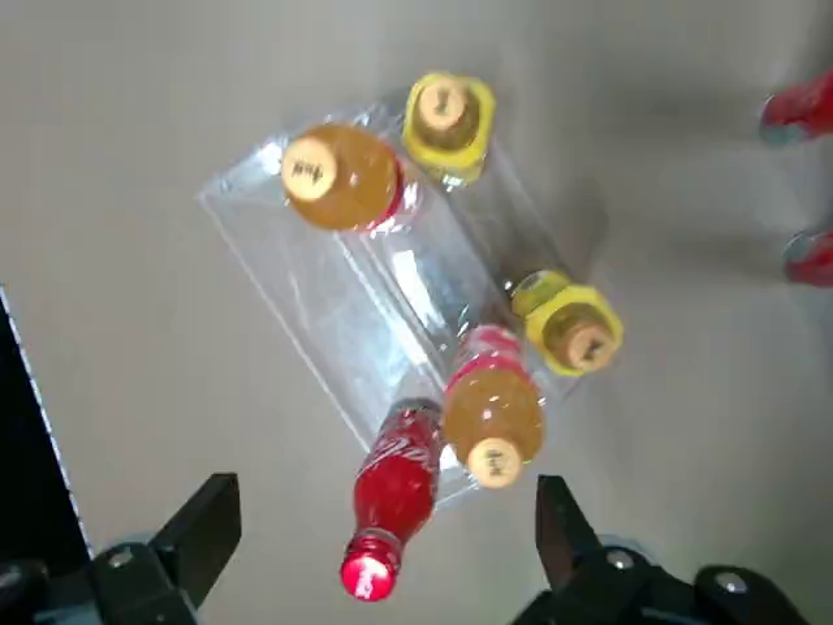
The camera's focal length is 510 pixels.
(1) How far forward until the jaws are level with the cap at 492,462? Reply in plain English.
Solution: The gripper's remaining advance to be level with the cap at 492,462 is 0.106 metres.
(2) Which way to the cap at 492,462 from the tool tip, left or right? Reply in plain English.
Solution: Aligning the TCP with the cap at 492,462 requires a shift to the right.
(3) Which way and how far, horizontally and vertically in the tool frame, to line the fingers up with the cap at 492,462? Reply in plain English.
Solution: The alignment correction needed for the cap at 492,462 in gripper coordinates is 0.045 metres right and 0.038 metres down.
